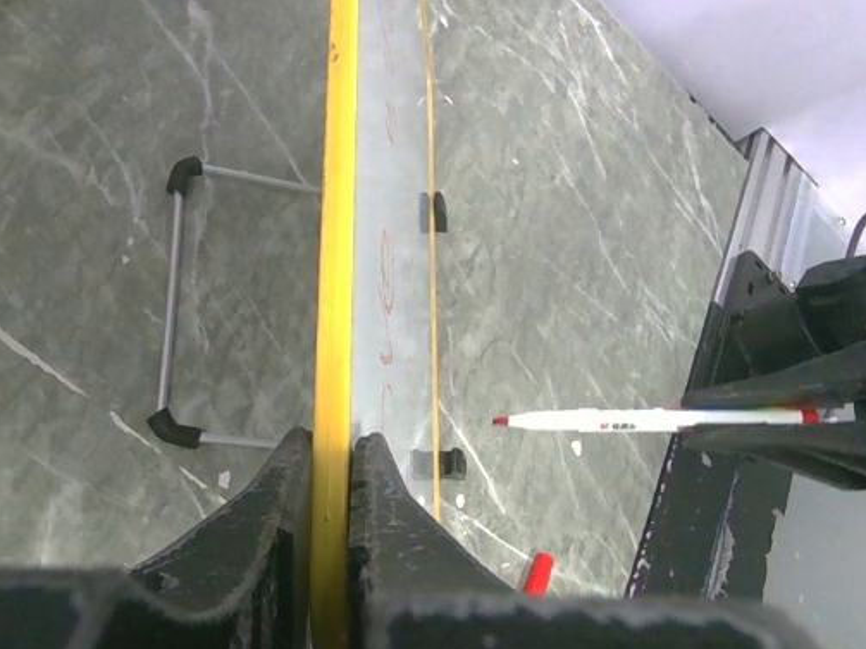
How far are the tips of the gripper jaws from the shiny plastic marker?
(a) 188 mm
(b) 412 mm
a
